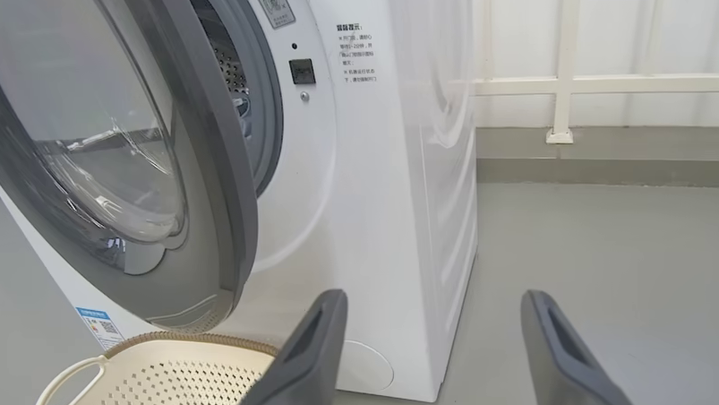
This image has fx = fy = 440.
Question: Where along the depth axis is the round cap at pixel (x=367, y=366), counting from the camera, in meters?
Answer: approximately 0.564 meters

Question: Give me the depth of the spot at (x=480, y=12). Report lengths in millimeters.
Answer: approximately 1062 millimeters

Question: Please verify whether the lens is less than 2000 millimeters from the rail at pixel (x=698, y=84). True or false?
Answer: true

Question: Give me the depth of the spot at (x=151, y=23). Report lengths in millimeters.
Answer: approximately 266 millimeters

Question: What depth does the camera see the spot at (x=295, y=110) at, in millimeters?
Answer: approximately 435 millimeters

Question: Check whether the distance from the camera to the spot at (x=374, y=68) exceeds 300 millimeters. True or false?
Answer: true

